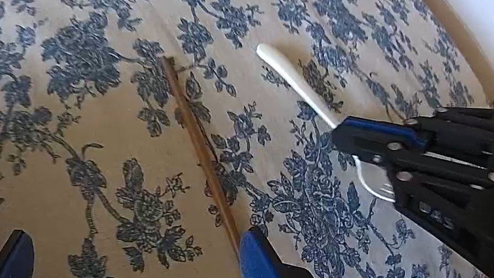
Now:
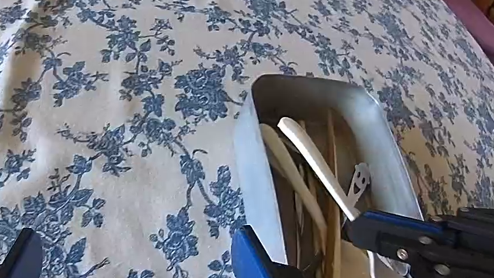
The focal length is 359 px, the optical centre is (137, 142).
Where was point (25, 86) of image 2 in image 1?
out of view
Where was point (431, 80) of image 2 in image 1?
out of view
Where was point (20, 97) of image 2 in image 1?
out of view
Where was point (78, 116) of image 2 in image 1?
out of view
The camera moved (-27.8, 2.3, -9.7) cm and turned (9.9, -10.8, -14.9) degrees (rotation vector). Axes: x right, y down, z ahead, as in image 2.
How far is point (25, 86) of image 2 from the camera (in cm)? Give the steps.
Match in image 1: out of view, so can't triangulate
Estimated depth ≈ 30.9 cm
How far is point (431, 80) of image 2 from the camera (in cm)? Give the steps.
Match in image 1: out of view, so can't triangulate
Estimated depth ≈ 37.1 cm
